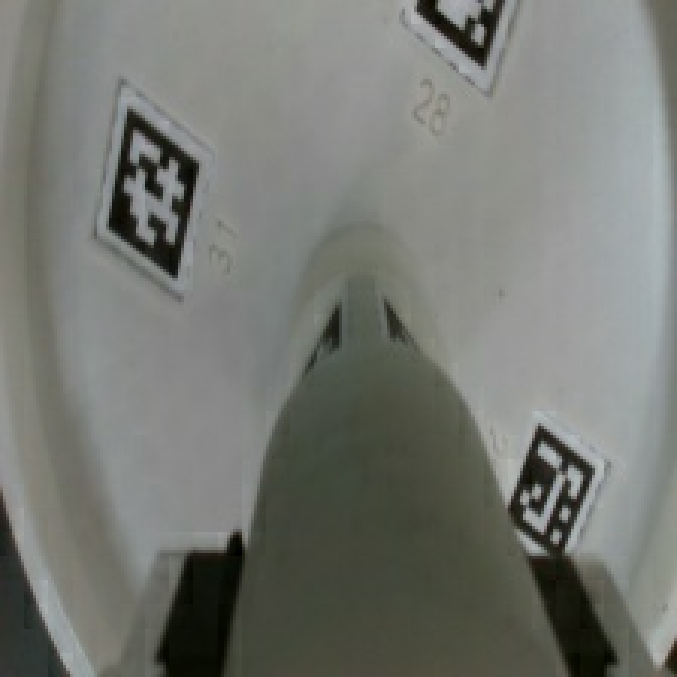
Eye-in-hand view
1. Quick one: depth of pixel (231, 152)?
Depth: 5.0 inches.
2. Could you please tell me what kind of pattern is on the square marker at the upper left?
A blocky black-and-white code pattern
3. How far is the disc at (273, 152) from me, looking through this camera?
About 5.0 inches from the camera.
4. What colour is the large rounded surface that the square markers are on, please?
Pale grey or off-white
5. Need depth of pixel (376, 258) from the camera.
I'd estimate 5.1 inches.
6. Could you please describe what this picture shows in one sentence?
A smooth, tapered grey-green shape, probably part of the gripper, extends over a pale, rounded surface with a raised rim and several square black-and-white markers.
